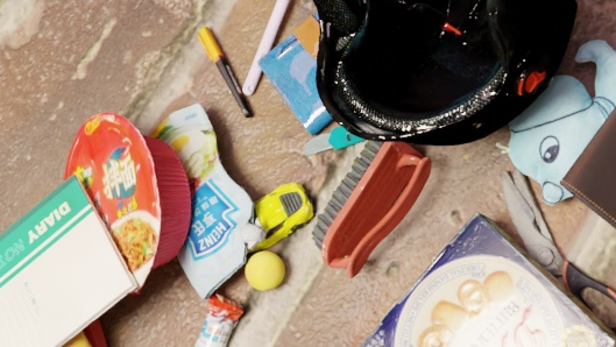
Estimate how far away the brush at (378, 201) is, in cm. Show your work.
Edges: (410, 144), (329, 266)
Real size across the view ≈ 14.6 cm
Apparent size = √((410 - 329)² + (266 - 144)²) = 146 px
Focal length ≈ 1070 px
Distance = focal length × real size / apparent size = 1070 × 14.6 / 146 = 107.0 cm
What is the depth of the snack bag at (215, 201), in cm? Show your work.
Edges: (175, 110), (224, 284)
Real size across the view ≈ 19.0 cm
Apparent size = √((224 - 175)² + (284 - 110)²) = 181 px
Distance = focal length × real size / apparent size = 1070 × 19.0 / 181 = 112.3 cm
